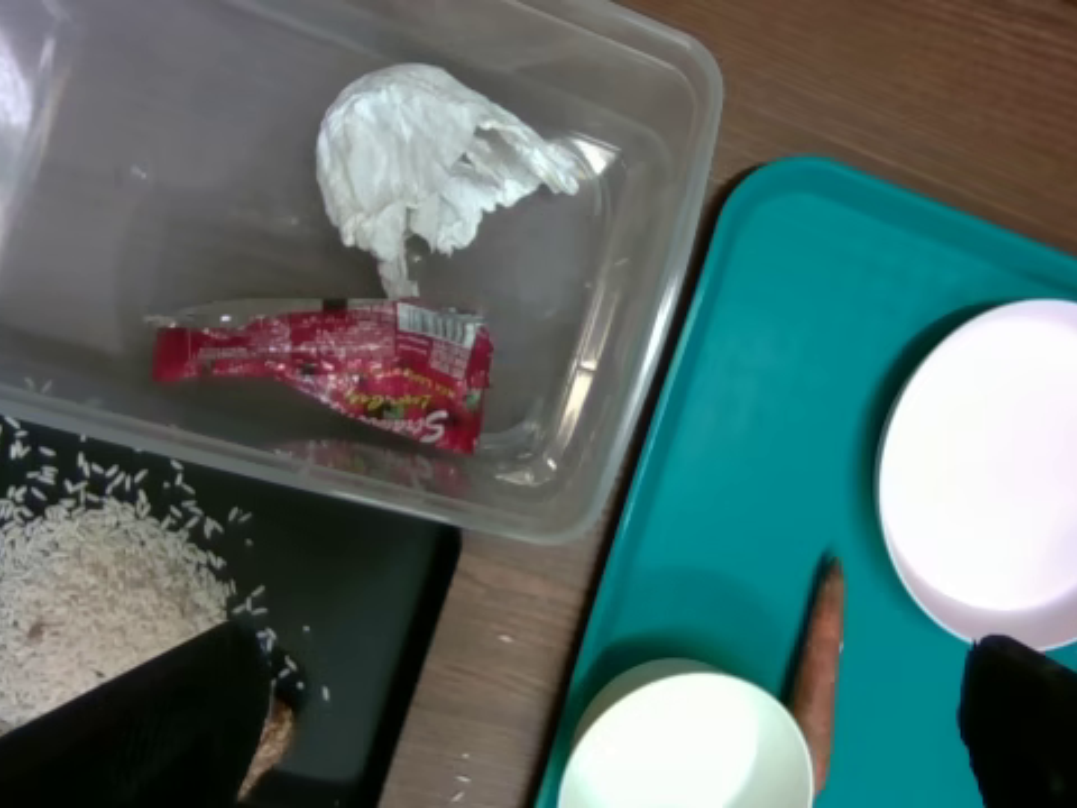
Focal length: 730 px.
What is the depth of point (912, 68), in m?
0.377
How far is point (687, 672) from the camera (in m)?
0.337
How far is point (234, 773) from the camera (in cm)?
8.8
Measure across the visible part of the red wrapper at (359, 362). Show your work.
Physical size ≈ 12.9 cm
Edge pixels: (157, 322), (485, 388)
Apparent size = √((485 − 157)² + (388 − 322)²) = 335 px
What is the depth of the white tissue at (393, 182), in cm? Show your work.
Physical size ≈ 8.4 cm
Edge pixels: (332, 222), (505, 110)
Apparent size = √((505 − 332)² + (222 − 110)²) = 206 px
Distance from the camera = focal length × physical size ÷ apparent size = 730 × 8.4 ÷ 206 = 29.8 cm
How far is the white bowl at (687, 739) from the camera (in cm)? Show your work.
Physical size ≈ 10.7 cm
Edge pixels: (577, 733), (799, 733)
Apparent size = 799 − 577 = 222 px
Distance from the camera = focal length × physical size ÷ apparent size = 730 × 10.7 ÷ 222 = 35.2 cm
